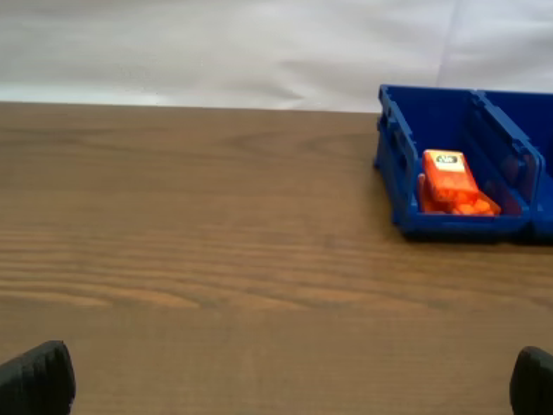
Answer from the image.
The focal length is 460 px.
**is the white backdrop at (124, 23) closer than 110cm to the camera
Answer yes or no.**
Yes.

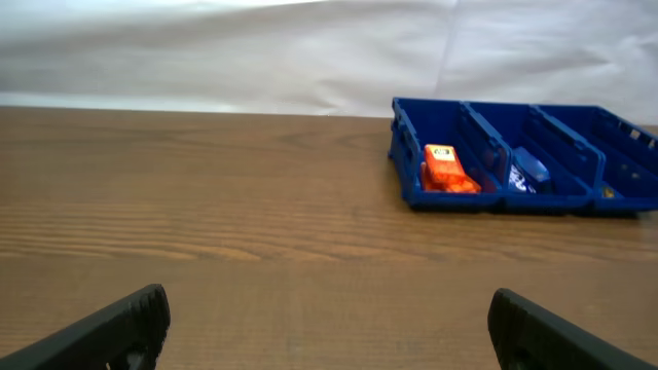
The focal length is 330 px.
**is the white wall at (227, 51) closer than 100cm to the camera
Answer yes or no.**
Yes.

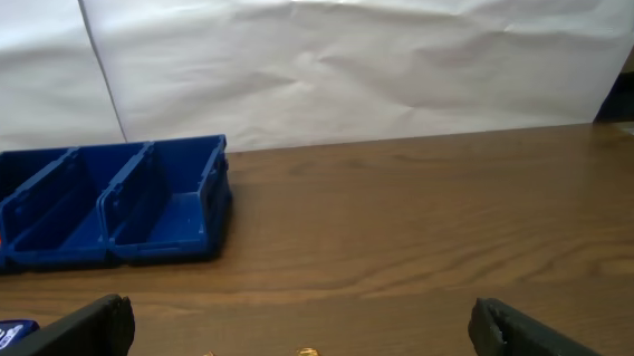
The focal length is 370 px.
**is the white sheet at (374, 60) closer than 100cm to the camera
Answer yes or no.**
Yes.

